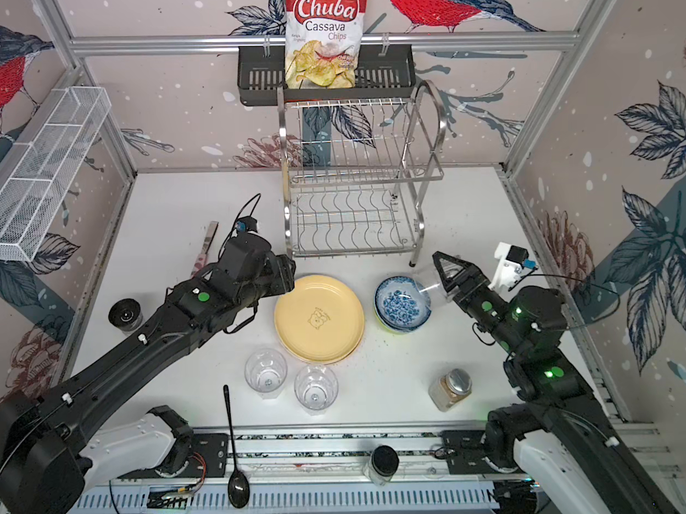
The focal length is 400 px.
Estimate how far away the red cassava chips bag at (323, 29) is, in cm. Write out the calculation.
Edges: (285, 29), (361, 29)
Physical size ≈ 16.5 cm
Apparent size = 361 - 285 = 76 px
Depth = focal length × physical size / apparent size = 400 × 16.5 / 76 = 86.8 cm
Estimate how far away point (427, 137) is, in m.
0.843
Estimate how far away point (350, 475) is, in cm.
73.2
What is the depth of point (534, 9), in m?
0.910
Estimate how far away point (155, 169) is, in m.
1.270
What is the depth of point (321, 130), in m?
1.176
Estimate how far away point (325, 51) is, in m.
0.881
